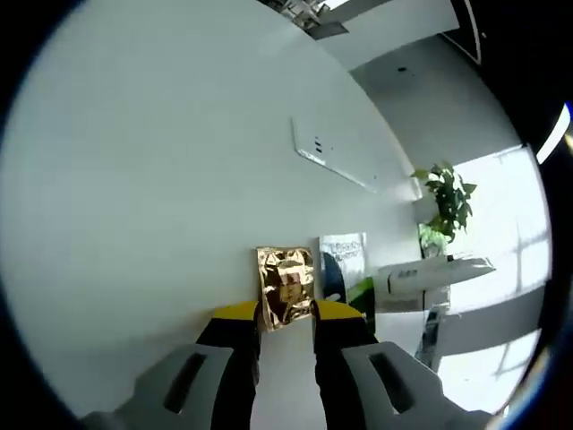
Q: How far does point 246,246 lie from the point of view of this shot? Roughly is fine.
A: 13 centimetres
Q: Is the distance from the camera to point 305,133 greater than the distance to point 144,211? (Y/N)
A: Y
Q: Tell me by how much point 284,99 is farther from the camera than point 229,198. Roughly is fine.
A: 8 centimetres
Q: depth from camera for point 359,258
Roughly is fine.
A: 23 centimetres
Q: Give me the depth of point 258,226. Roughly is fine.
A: 14 centimetres
